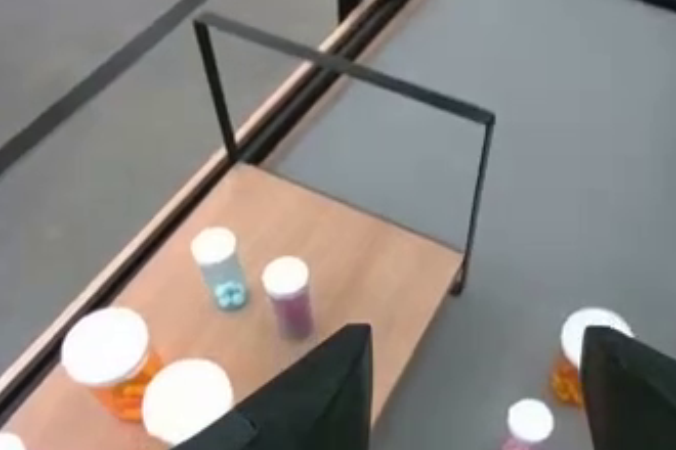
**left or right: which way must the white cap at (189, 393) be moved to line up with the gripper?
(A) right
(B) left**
(A) right

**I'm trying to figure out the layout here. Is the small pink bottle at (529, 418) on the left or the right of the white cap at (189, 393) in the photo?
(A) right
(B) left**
(A) right

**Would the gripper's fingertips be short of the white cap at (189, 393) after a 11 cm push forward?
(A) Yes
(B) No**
(A) Yes

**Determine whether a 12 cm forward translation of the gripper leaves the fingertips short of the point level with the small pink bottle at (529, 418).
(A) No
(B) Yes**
(B) Yes

